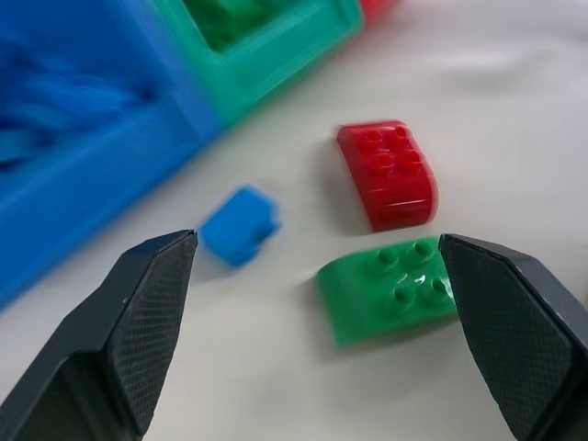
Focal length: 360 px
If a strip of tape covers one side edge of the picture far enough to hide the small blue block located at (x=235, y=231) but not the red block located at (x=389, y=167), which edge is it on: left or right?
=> left
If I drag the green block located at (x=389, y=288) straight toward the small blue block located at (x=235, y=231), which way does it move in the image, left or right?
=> left
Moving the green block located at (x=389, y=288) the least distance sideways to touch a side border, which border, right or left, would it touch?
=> right
